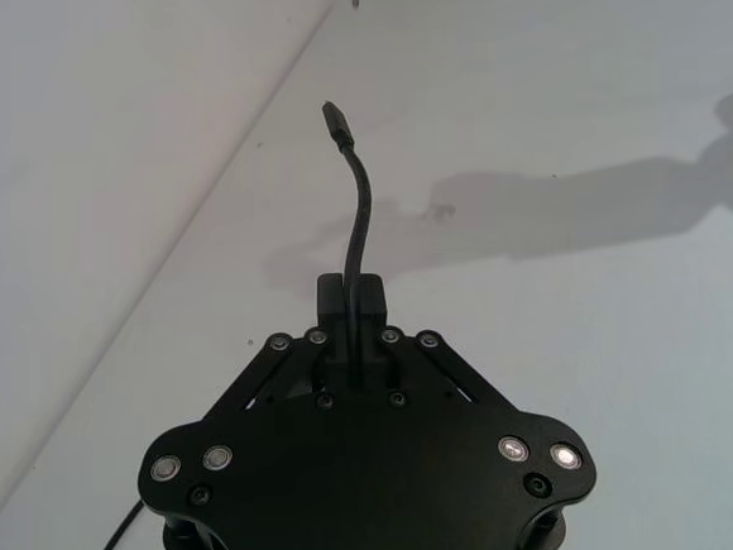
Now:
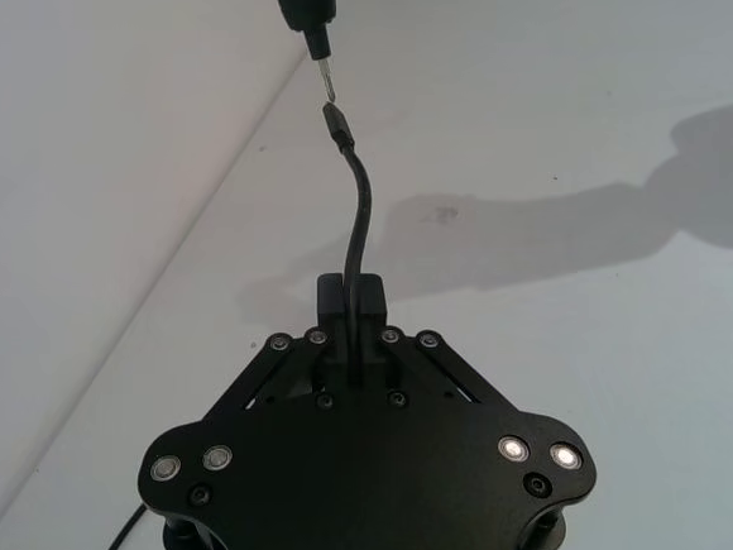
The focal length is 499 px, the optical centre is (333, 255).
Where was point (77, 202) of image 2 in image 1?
[74, 199]
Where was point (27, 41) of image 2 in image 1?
[22, 35]
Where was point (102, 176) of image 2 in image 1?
[99, 172]
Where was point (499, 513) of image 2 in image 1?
on the gripper
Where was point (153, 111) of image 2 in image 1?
[150, 107]
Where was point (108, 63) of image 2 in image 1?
[104, 58]
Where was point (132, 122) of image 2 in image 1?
[128, 117]
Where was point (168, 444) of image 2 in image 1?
on the gripper
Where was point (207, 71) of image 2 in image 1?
[205, 66]
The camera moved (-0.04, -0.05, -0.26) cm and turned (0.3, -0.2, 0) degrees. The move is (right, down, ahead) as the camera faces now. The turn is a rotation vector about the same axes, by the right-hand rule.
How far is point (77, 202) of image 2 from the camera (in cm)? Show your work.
Same point in image 1: (74, 199)
Lens distortion: small
Without the rotation = (74, 199) rotated by (-0.3, 0.2, 0) degrees = (76, 202)
Disparity in x = 76 − 77 = -1 px, too small to triangulate
Depth ≈ 50.2 cm
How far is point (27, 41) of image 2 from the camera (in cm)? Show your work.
Same point in image 1: (22, 35)
Lens distortion: small
Without the rotation = (22, 35) rotated by (-0.3, 0.2, 0) degrees = (25, 39)
Disparity in x = 25 − 27 = -2 px, too small to triangulate
Depth ≈ 47.1 cm
